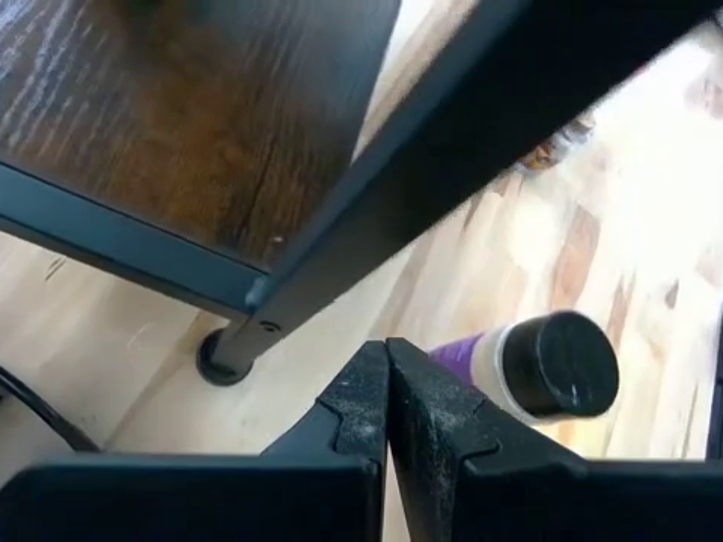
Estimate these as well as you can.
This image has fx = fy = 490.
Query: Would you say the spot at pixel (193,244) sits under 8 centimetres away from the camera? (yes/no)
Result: No.
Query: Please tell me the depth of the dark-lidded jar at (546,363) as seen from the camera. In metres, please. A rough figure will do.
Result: Its depth is about 0.19 metres.
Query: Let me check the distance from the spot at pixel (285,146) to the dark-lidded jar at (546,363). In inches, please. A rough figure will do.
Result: It's about 5 inches.
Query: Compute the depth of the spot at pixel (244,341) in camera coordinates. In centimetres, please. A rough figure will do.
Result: Depth: 18 centimetres.
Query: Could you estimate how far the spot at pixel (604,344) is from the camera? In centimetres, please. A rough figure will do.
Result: I'd say 21 centimetres.
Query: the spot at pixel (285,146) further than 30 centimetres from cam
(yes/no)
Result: No.
